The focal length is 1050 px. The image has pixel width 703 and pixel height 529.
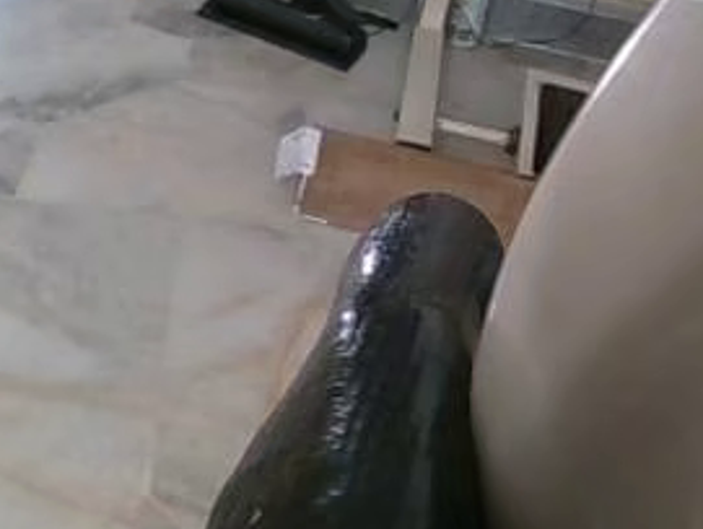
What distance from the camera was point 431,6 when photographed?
148.2cm

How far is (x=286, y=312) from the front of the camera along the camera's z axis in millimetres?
1130

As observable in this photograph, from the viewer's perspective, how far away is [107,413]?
98.7 centimetres

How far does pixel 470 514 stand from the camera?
6.1cm

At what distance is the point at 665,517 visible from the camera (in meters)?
0.06

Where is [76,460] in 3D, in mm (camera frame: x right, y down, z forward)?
(-239, 171, 946)

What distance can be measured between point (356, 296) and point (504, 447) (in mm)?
17

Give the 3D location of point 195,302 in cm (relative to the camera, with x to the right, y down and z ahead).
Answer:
(-16.1, 3.9, 111.6)

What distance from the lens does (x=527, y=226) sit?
2.49 inches

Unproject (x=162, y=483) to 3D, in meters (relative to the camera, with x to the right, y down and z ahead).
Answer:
(-0.164, 0.192, 0.941)

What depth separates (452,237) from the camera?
77mm

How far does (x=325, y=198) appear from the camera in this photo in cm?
123.8

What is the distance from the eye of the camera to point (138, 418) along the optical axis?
99.0 cm
